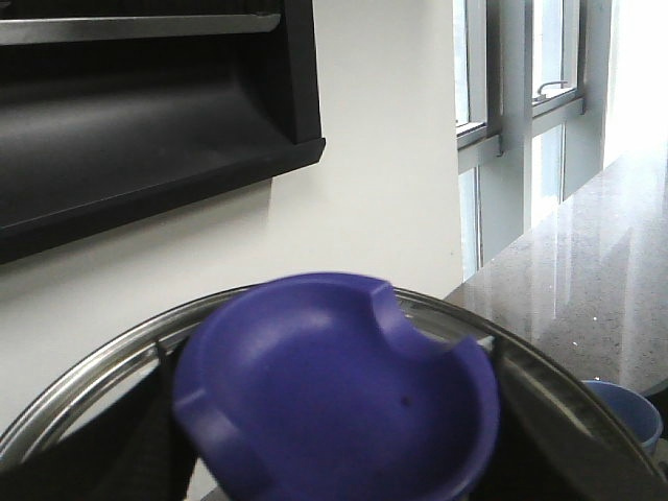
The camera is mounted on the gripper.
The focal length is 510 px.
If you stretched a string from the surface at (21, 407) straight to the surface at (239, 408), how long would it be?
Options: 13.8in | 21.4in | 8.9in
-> 13.8in
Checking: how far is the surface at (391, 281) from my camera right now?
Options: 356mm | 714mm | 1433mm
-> 714mm
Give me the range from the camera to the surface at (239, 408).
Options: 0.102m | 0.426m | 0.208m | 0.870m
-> 0.102m
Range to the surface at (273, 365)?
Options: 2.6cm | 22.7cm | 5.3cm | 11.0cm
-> 11.0cm
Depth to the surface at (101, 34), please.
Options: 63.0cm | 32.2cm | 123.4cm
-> 32.2cm
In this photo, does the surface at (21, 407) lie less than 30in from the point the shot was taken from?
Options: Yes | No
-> Yes
